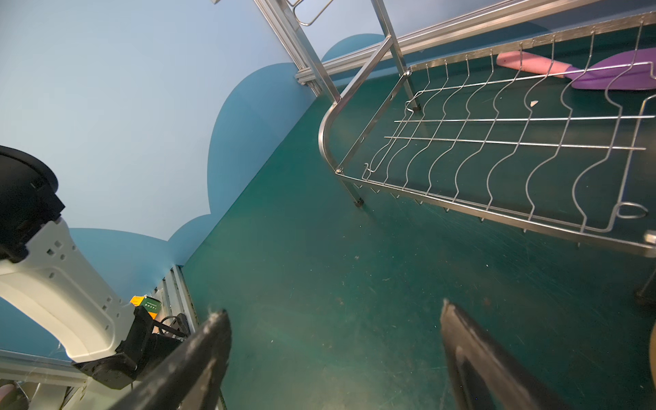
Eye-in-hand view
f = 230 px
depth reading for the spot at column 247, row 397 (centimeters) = 31.5
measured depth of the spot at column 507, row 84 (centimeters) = 37.5
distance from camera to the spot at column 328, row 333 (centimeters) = 30.4
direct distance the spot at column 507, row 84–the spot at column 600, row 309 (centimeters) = 32.0
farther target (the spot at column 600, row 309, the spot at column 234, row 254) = spot at column 234, row 254
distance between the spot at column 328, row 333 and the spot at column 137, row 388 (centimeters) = 28.0
